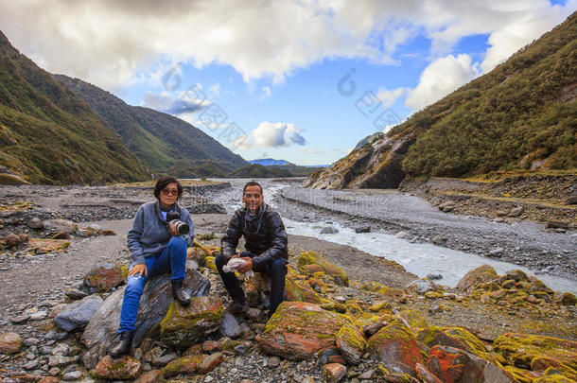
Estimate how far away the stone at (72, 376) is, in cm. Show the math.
Edge pixels: (62, 377), (82, 374)
Actual size ≈ 24.4 cm
Apparent size = √((82 − 62)² + (377 − 374)²) = 20 px
Focal length ≈ 250 px
Depth = focal length × actual size ÷ apparent size = 250 × 24.4 ÷ 20 = 305.0 cm
